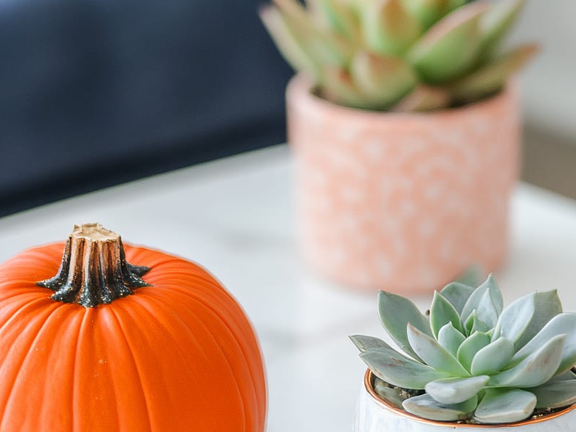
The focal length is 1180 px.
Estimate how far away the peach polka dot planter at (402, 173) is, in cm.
87.7
